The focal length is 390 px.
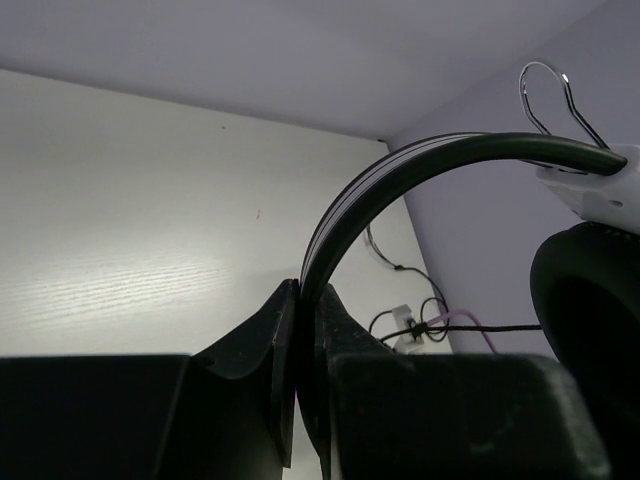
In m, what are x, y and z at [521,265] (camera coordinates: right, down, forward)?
(0.417, 0.042, 0.817)

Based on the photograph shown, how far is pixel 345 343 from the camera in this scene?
0.086 metres

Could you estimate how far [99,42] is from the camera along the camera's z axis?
45.9cm

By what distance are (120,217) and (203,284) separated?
0.139 meters

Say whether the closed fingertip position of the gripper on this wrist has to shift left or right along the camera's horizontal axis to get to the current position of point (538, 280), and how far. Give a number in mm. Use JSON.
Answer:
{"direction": "right", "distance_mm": 99}

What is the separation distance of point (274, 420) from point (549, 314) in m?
0.141

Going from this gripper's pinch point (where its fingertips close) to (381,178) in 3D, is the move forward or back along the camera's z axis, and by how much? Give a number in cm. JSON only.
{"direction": "back", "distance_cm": 3.4}

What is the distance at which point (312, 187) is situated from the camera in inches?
30.17

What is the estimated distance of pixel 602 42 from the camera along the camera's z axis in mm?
686

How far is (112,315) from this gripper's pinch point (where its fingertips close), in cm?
39.9

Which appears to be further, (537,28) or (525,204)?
(525,204)

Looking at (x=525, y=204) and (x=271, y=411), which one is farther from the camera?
(x=525, y=204)

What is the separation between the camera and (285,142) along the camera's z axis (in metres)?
0.752

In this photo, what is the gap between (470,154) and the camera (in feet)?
0.373

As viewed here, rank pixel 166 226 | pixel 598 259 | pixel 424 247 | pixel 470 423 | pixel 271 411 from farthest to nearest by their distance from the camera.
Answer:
pixel 424 247, pixel 166 226, pixel 598 259, pixel 271 411, pixel 470 423

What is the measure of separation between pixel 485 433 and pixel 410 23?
66.2 cm

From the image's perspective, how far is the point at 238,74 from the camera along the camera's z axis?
58.8 cm

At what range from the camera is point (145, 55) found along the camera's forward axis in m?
0.500

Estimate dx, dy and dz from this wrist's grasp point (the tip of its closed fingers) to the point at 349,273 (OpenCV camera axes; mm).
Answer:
(57, 38, 610)

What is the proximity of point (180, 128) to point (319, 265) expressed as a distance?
0.564m

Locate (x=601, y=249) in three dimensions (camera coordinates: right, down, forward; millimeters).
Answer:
(99, 1, 137)

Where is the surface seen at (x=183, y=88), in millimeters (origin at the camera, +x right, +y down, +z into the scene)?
(-209, -236, 583)

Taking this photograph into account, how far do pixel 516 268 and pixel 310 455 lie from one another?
1.836 ft

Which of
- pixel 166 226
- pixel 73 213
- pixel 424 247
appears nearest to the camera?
pixel 73 213

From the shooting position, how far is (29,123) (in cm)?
46.2

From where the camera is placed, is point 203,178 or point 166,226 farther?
point 203,178
